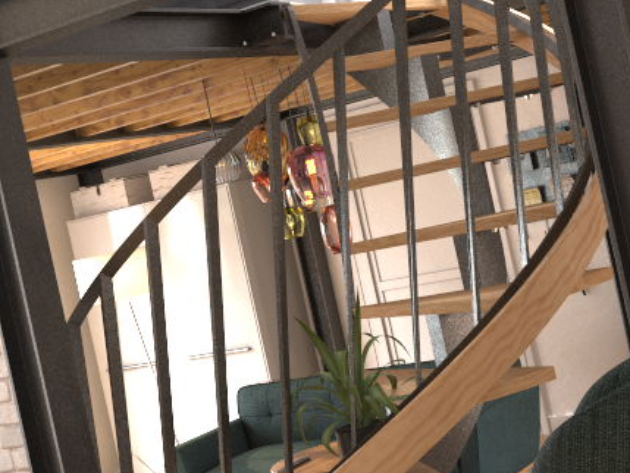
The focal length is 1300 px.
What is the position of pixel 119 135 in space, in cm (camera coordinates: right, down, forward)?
(-112, -58, 750)

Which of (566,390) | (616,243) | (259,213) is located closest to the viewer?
(616,243)

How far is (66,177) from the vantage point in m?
9.90

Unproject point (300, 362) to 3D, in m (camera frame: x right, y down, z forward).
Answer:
(-0.10, 0.86, 9.01)

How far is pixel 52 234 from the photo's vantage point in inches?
381

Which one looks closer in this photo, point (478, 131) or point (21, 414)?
point (21, 414)

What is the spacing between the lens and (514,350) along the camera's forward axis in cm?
377

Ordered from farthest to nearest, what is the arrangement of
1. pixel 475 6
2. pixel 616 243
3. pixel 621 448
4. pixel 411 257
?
pixel 475 6 > pixel 621 448 > pixel 411 257 > pixel 616 243

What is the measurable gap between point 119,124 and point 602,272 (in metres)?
3.69

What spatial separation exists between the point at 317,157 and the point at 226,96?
40.4 inches

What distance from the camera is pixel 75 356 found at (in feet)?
13.6

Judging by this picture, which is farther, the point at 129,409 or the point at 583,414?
the point at 129,409

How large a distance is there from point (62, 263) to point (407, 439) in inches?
253

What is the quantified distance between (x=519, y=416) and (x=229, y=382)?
2.80m

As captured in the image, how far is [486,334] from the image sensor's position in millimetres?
3740

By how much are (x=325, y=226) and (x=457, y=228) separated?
1.75 metres

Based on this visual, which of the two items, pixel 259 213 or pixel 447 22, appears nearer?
pixel 447 22

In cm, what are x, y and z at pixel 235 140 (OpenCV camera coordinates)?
(-23, -28, 374)

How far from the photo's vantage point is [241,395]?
775cm

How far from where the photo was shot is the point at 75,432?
384 centimetres

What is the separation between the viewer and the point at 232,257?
28.6 feet

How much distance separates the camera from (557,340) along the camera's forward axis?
26.7ft

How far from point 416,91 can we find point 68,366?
1896mm
